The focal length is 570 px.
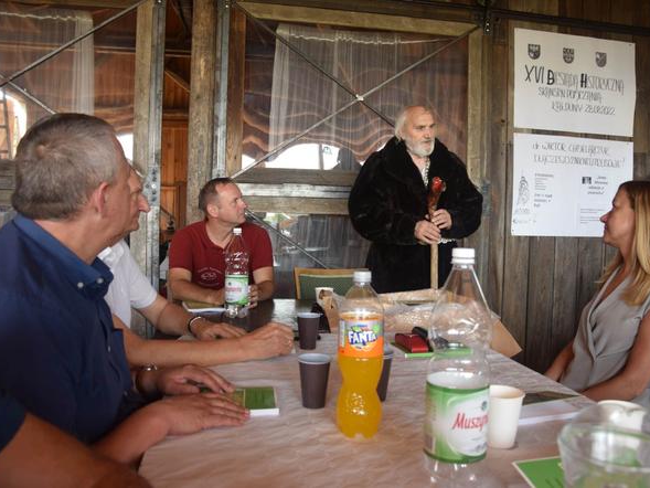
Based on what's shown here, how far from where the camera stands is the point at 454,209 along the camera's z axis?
3275 mm

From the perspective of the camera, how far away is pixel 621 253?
6.37 feet

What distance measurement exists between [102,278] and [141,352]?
53cm

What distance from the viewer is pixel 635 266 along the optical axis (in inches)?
70.5

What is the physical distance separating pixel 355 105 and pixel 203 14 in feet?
3.83

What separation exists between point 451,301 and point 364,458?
0.79m

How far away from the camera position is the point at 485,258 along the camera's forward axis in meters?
4.15

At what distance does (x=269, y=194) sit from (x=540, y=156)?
80.3 inches

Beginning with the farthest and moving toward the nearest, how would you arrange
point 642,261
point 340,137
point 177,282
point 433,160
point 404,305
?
point 340,137
point 433,160
point 177,282
point 404,305
point 642,261

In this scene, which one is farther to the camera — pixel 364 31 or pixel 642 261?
pixel 364 31

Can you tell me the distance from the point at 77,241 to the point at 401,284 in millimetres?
2400

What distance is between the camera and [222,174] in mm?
3762

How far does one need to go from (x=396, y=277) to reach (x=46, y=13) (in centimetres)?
278

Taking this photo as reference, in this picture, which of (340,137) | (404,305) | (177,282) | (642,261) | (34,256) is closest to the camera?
(34,256)

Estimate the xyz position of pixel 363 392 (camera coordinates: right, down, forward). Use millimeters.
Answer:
(73, 279, 1066)

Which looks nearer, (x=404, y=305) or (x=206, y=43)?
(x=404, y=305)

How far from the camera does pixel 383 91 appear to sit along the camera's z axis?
402 cm

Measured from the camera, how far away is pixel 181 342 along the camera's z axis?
1.58 m

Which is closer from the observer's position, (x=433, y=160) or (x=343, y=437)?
(x=343, y=437)

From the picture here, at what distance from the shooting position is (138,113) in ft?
12.1

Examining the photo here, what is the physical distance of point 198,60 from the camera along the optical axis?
12.1 feet

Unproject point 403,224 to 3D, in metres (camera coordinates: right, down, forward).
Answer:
(0.44, -0.11, 3.16)

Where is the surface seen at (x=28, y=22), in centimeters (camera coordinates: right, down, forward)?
(-188, -140, 363)
